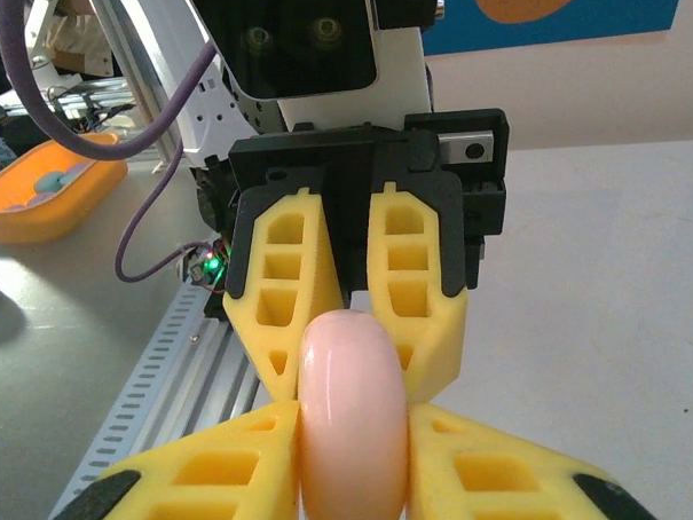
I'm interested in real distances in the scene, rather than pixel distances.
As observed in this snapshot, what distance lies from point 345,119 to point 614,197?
1.676ft

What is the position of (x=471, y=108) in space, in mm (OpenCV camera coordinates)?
(198, -240, 709)

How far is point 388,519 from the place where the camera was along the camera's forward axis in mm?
81

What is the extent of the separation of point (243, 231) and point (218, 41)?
0.166 ft

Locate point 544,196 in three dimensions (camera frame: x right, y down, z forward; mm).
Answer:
(253, -81, 570)

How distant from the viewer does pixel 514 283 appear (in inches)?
18.13

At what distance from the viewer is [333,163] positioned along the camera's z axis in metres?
0.148

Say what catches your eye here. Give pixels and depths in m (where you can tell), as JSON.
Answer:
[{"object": "orange tray", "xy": [47, 195]}, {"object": "case", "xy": [353, 430], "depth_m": 0.077}]

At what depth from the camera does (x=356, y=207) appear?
0.515 ft

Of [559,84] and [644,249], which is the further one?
[559,84]

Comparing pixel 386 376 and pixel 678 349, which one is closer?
pixel 386 376

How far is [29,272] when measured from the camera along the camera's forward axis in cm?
60.5

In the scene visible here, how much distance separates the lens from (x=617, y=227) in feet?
1.653

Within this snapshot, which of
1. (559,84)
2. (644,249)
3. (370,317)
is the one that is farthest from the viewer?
(559,84)

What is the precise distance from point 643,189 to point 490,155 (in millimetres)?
515

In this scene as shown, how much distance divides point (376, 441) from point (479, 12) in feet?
2.247

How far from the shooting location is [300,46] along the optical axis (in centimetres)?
11.5

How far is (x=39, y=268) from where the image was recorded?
0.606 meters
